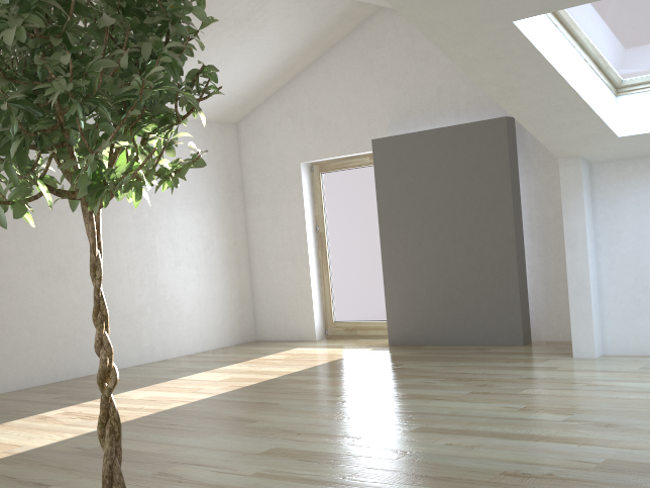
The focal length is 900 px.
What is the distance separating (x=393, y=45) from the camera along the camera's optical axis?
9.91 m

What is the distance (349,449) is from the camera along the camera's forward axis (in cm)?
508

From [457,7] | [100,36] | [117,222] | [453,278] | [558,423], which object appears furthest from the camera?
[117,222]

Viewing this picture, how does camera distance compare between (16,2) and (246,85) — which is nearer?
(16,2)

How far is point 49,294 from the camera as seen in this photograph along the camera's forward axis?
9.10m

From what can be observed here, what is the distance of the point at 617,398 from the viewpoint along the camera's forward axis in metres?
5.85

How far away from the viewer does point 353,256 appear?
10.7m

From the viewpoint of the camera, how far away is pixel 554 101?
22.2 feet

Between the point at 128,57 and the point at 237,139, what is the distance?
9.37 m

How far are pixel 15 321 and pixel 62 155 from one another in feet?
23.4

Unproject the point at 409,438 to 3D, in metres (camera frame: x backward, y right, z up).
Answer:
(-5.20, 0.49, -1.14)

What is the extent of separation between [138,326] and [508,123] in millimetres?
4547

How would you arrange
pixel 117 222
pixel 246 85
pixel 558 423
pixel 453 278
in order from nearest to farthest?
pixel 558 423 → pixel 453 278 → pixel 117 222 → pixel 246 85

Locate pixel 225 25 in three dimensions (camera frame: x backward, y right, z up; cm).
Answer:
(-904, -99, 217)

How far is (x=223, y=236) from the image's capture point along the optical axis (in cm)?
1111

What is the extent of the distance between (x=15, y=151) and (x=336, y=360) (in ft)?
23.3

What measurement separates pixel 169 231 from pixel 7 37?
8.70 meters

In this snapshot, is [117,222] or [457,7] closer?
[457,7]

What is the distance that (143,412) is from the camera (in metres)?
6.85

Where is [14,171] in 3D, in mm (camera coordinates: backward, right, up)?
(-2060, -712, 166)

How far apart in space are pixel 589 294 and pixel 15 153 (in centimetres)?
629

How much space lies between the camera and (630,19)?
6.29 metres
